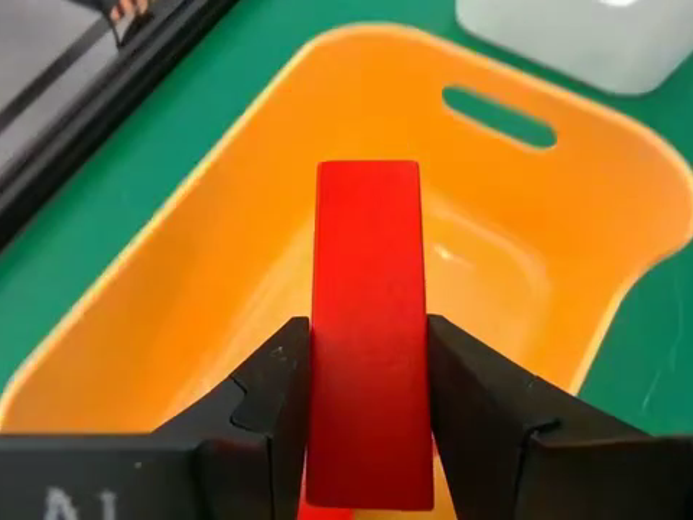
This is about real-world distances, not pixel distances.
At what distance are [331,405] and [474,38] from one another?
0.259 metres

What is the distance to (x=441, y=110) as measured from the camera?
19.3 cm

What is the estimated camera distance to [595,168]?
6.76 inches

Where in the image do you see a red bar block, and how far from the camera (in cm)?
(365, 289), 10.2 cm

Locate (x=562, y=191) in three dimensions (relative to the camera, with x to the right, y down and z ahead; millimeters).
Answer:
(84, -27, 187)

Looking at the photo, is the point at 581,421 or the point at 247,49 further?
the point at 247,49

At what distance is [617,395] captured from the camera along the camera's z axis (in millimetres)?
200

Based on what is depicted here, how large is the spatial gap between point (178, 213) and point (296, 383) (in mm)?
94

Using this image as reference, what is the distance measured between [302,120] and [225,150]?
4.1 cm

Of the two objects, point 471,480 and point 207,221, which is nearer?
point 471,480

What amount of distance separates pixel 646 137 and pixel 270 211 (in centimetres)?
13.6

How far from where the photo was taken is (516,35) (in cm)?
26.4

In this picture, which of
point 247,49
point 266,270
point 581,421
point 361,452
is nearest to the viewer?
point 581,421

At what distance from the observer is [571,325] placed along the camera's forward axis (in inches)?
7.14

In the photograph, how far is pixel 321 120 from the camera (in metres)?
0.196

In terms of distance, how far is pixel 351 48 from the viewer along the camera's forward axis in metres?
0.180

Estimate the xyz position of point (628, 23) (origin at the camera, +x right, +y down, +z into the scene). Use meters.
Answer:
(0.131, -0.110, 0.226)

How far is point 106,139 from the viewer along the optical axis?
0.257 meters
